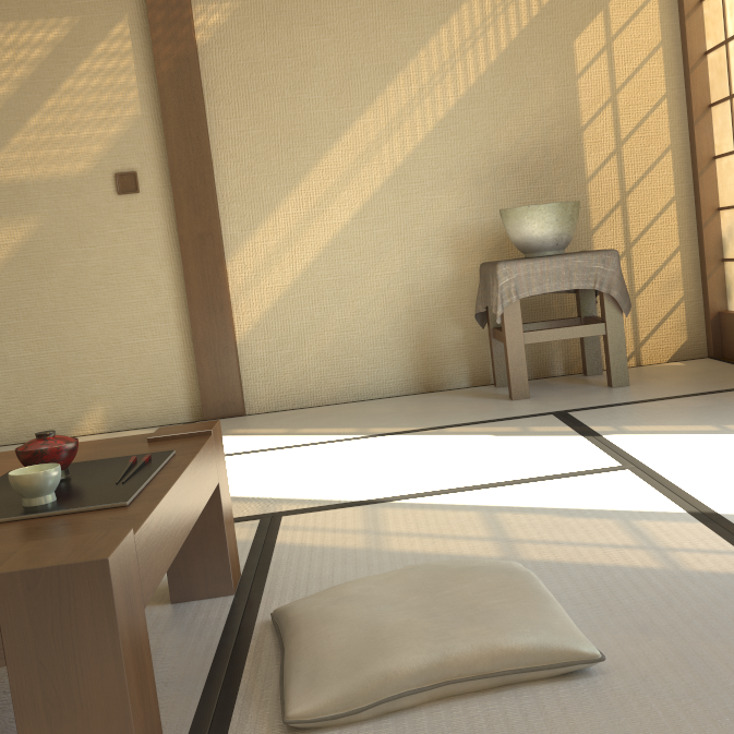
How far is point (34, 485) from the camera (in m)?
1.441
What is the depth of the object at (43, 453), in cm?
163.1
